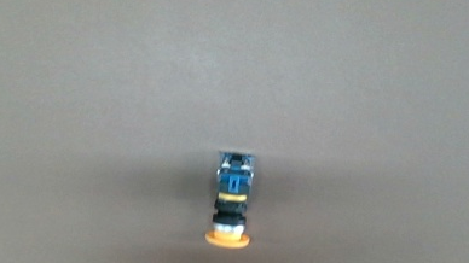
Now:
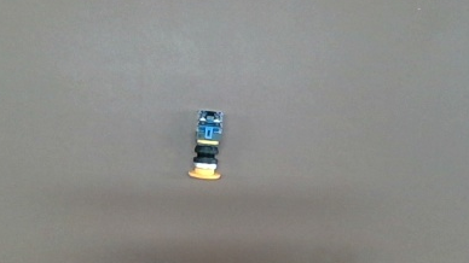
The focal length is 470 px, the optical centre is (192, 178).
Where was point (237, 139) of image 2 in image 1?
[273, 189]
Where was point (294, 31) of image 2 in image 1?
[354, 42]
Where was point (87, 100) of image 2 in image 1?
[71, 136]
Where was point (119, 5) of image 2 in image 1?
[113, 8]
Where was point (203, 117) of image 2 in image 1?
[227, 162]
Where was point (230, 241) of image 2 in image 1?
out of view
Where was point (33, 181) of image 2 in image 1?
[2, 240]
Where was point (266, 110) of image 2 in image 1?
[313, 150]
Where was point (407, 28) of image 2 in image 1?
out of view
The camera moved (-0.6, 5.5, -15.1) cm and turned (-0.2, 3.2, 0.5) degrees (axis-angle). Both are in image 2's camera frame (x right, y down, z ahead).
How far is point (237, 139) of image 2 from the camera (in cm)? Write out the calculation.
In image 1: (273, 189)
Lens distortion: small
Without the rotation = (273, 189) rotated by (0.2, -3.2, -0.5) degrees = (246, 187)
Parallax in y = 187 - 139 = 48 px
Pixels from centre = 187 - 178 = 9 px
Depth = (focal length * move down - pixels from centre * move ahead) / parallax = (470 * 5.5 - 9 * (-15.1)) / 48 = (2585 - (-135.9)) / 48 = 2720.9 / 48 = 56.7 cm
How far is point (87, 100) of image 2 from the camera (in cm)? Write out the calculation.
In image 1: (71, 136)
Lens distortion: small
Without the rotation = (71, 136) rotated by (0.2, -3.2, -0.5) degrees = (42, 135)
Parallax in x = 42 - 87 = -45 px
Pixels from centre = 42 - 192 = -150 px
Depth = (focal length * move right - pixels from centre * move ahead) / parallax = (470 * (-0.6) - (-150) * (-15.1)) / (-45) = (-282 - 2265) / (-45) = -2547 / (-45) = 56.6 cm
